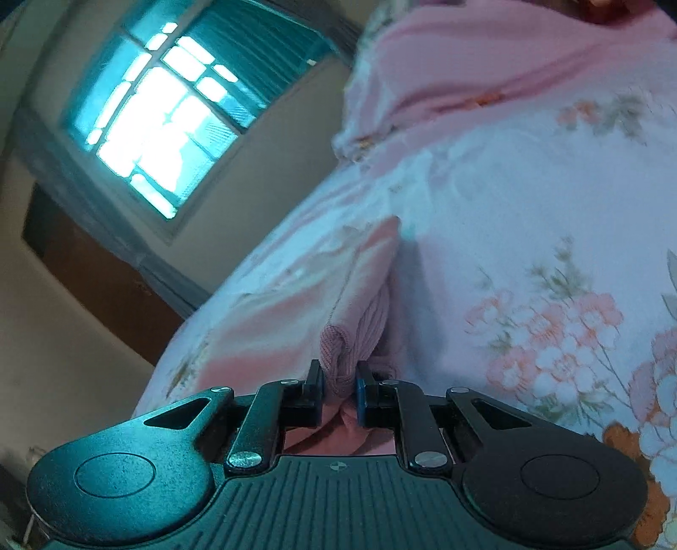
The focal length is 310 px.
(1) Where along the depth axis is the surface at (78, 200), counting from the camera? Use feet.
Solution: 5.0
(2) Where along the depth axis is the surface at (369, 29), counting from the camera? Use feet.
Solution: 2.0
(3) Where along the depth axis is the surface at (183, 124), counting from the camera? Use feet.
Solution: 5.3
(4) Where along the depth axis is the surface at (100, 216), counting from the camera? Use feet.
Solution: 5.3
(5) Where along the depth axis is the surface at (575, 384), counting from the camera? Use feet.
Solution: 0.4
